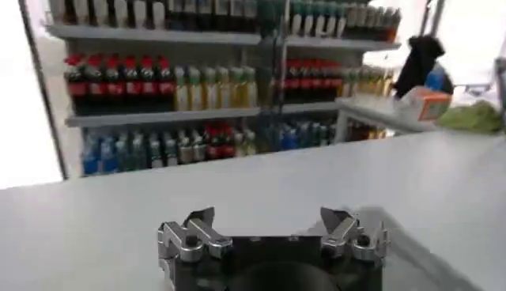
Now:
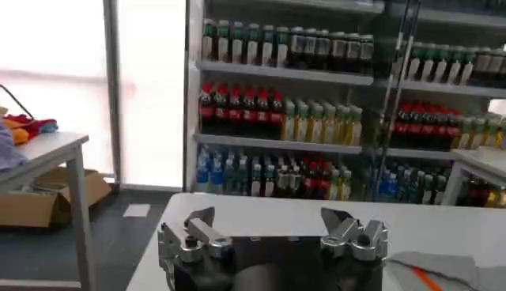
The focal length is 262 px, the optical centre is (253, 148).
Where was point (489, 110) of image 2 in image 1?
[364, 61]
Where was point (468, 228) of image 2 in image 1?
[339, 163]
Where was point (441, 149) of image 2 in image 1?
[328, 100]
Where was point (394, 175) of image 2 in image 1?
[293, 131]
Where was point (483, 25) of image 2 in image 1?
out of view
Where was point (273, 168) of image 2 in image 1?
[173, 142]
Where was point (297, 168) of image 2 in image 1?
[200, 139]
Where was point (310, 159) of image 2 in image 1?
[211, 127]
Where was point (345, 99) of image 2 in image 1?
[239, 60]
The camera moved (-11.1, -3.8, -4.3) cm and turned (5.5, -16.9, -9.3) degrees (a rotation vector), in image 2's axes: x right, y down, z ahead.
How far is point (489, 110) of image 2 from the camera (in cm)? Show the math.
Match in image 1: (364, 61)
Lens distortion: small
Corrected for the turn = (364, 61) rotated by (-5.5, 16.9, 9.3) degrees = (481, 103)
Parallax in x = 481 − 489 = -8 px, too small to triangulate
Estimated depth ≈ 174.7 cm
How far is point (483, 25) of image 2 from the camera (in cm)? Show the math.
Match in image 1: out of view, so can't triangulate
Estimated depth ≈ 131.7 cm
